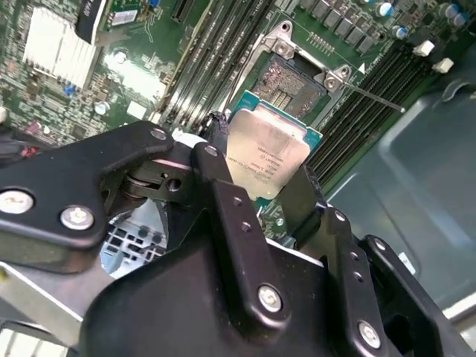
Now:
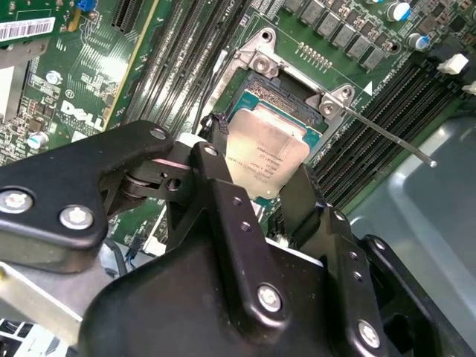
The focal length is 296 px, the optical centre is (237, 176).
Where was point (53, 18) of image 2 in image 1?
[136, 11]
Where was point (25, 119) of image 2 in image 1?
[93, 91]
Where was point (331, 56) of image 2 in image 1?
[334, 42]
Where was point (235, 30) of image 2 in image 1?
[262, 22]
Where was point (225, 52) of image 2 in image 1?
[254, 38]
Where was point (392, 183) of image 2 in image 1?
[382, 145]
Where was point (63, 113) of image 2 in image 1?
[124, 86]
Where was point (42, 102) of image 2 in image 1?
[109, 77]
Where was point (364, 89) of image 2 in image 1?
[359, 69]
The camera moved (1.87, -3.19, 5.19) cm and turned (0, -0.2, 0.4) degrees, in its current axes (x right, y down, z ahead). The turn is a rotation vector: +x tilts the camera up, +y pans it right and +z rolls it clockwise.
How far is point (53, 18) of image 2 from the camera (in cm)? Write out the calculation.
Match in image 1: (136, 11)
Lens distortion: small
Corrected for the turn = (136, 11) rotated by (0, 0.2, -0.4) degrees = (136, 12)
Shift in x = 136 - 53 = 83 px
Pixels from centre = 136 - 237 = -101 px
Depth = (focal length * move right - pixels from centre * move ahead) / shift = (296 * 1.87 - (-101) * 5.19) / 83 = (553.52 - (-524.19)) / 83 = 1077.71 / 83 = 13.0 cm
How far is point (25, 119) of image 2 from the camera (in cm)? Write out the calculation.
Match in image 1: (93, 91)
Lens distortion: small
Corrected for the turn = (93, 91) rotated by (0, 0.2, -0.4) degrees = (94, 92)
Shift in x = 94 - 25 = 69 px
Pixels from centre = 94 - 237 = -143 px
Depth = (focal length * move right - pixels from centre * move ahead) / shift = (296 * 1.87 - (-143) * 5.19) / 69 = (553.52 - (-742.17)) / 69 = 1295.69 / 69 = 18.8 cm
